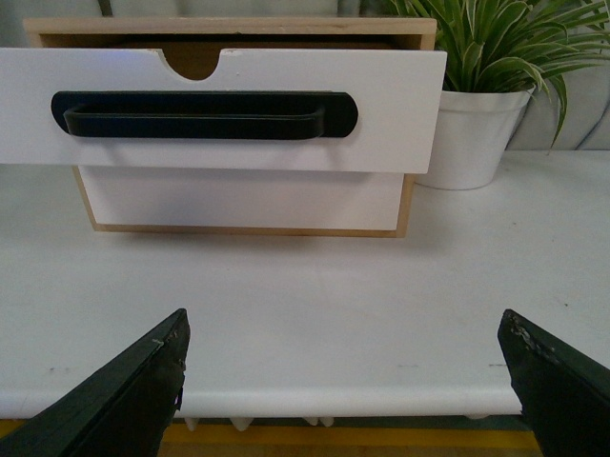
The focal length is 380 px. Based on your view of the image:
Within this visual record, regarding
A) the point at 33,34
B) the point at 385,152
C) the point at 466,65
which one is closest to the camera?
the point at 385,152

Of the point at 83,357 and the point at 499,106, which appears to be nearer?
the point at 83,357

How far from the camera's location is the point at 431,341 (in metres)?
0.29

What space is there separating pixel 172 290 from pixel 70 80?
0.18 metres

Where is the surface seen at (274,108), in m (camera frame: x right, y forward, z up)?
(-0.020, 0.247, 0.082)

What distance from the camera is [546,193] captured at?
519mm

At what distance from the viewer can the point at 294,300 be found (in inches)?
12.95

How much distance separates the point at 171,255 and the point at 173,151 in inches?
5.82

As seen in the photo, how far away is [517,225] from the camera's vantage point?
1.458ft

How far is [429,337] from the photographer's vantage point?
0.29 meters

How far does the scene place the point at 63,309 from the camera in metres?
0.32

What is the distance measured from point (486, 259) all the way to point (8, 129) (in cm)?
42.5

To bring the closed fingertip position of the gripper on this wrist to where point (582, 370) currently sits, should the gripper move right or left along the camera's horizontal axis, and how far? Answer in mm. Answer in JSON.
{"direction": "right", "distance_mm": 48}

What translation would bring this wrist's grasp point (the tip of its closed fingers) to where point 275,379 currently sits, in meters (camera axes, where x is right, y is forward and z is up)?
(-0.028, 0.160, -0.078)

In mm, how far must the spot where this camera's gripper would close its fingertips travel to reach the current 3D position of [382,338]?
208

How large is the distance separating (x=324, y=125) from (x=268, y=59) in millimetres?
54

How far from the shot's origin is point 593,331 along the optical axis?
29.9 cm

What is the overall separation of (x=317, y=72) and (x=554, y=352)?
0.684ft

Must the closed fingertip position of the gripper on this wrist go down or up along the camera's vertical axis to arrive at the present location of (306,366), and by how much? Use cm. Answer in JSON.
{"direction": "down", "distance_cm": 7.2}

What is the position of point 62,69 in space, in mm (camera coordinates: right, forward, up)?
(-160, 248, 109)

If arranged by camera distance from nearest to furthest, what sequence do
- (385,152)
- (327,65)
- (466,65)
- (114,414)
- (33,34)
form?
(114,414), (327,65), (385,152), (33,34), (466,65)

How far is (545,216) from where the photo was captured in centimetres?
46.3

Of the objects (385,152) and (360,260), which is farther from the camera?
(360,260)

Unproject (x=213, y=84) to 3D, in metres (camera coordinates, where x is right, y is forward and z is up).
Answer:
(-0.061, 0.248, 0.098)

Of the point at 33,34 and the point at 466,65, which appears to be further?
the point at 466,65

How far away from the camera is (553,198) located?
504mm

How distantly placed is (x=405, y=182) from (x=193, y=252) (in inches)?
9.04
